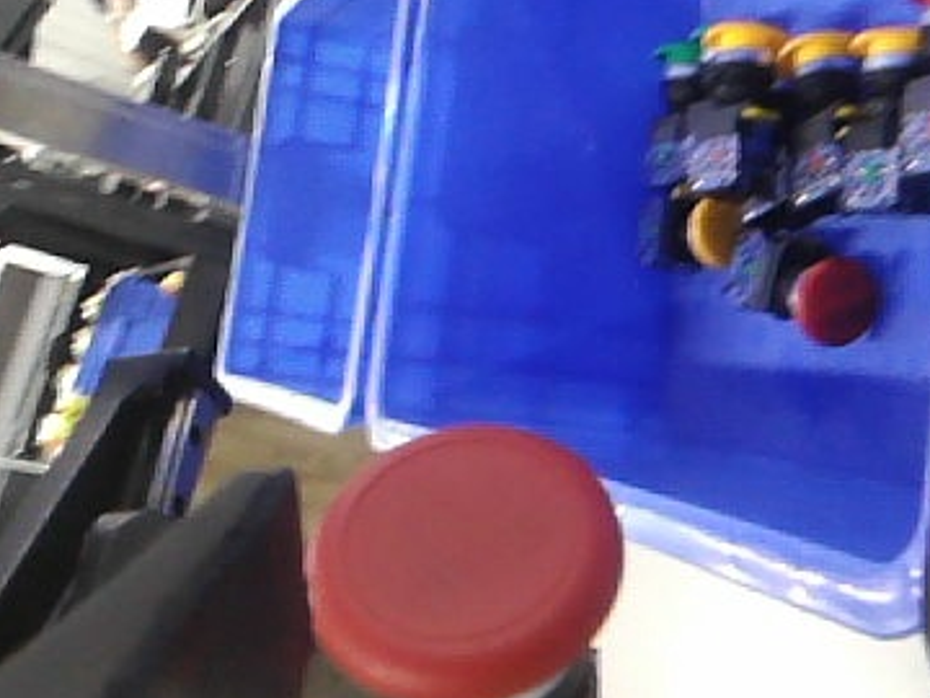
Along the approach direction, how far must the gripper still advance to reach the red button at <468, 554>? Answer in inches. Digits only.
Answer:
0.6
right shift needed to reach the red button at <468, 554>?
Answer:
Nope
